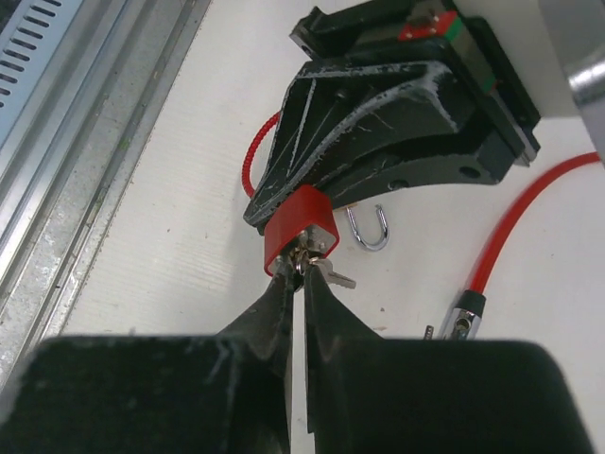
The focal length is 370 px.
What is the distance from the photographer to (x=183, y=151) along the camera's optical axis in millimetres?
302

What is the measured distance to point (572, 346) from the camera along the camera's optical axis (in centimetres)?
37.1

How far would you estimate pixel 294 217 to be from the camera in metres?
0.16

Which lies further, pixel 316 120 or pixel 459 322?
pixel 459 322

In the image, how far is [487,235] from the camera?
367mm

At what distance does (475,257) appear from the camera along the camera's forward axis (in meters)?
0.36

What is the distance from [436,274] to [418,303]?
3.3 cm

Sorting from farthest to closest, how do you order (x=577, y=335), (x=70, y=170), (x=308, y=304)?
(x=577, y=335) > (x=70, y=170) > (x=308, y=304)

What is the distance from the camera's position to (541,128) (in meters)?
0.41

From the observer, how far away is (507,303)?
35.9 centimetres

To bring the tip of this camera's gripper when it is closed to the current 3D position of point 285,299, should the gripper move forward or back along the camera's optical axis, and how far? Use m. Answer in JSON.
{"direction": "back", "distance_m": 0.045}

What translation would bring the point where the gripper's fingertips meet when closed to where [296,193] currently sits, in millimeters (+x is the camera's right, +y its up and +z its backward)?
(-2, 34, -16)

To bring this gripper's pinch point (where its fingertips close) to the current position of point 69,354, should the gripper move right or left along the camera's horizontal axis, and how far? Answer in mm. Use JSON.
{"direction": "left", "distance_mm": 20}

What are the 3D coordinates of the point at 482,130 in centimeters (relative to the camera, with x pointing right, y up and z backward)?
(6.2, 3.5, -12.7)

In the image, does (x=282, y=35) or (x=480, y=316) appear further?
(x=282, y=35)

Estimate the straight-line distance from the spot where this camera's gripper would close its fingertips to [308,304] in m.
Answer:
0.05

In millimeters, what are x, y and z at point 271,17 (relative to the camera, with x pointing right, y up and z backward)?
(-31, 201, -347)

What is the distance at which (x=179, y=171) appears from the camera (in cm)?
29.7

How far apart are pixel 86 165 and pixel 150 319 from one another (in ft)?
0.42

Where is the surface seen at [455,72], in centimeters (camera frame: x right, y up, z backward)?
(4.6, 4.7, -11.0)

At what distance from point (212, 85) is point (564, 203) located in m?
0.39

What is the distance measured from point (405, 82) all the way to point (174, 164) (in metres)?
0.23

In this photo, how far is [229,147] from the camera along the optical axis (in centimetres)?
31.2

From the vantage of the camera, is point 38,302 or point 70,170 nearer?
point 38,302

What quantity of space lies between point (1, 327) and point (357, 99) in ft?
0.91

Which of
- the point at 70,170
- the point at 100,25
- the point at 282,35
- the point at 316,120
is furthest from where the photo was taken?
the point at 282,35
